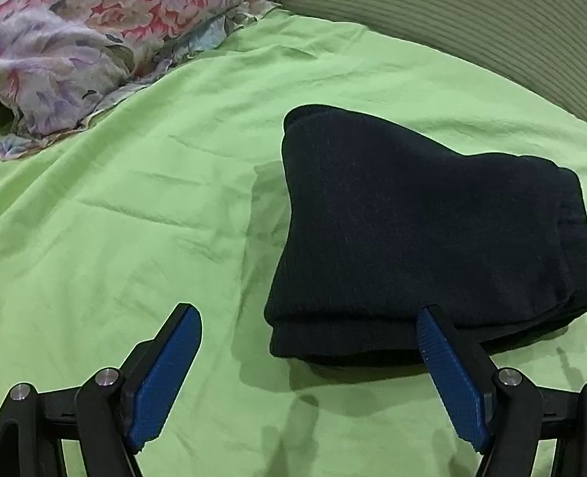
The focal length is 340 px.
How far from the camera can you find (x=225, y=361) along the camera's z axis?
0.580 ft

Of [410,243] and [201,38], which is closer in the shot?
[410,243]

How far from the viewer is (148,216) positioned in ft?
0.73

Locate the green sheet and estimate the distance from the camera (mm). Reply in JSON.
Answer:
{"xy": [69, 245], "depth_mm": 198}

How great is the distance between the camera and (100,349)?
0.17 m

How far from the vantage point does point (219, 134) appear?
0.27 metres

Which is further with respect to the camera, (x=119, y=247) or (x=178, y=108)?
(x=178, y=108)

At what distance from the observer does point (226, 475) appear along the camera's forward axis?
5.47 inches

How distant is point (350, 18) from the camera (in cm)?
37.3

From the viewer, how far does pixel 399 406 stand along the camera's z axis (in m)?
0.17

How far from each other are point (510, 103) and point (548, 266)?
27.4 cm

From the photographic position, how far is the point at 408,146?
0.19 metres

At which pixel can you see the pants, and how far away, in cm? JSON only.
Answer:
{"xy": [430, 245], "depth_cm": 16.5}

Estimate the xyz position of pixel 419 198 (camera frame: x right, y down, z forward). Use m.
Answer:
(0.069, -0.022, 0.175)

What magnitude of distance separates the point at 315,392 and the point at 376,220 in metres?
0.10

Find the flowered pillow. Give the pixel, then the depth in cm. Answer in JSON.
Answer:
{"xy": [96, 20], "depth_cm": 23.6}

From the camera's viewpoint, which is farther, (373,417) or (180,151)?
(180,151)

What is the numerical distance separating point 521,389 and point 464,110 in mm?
339

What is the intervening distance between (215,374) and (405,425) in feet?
0.35

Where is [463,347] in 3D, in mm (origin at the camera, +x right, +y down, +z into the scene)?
(48, 32, 85)
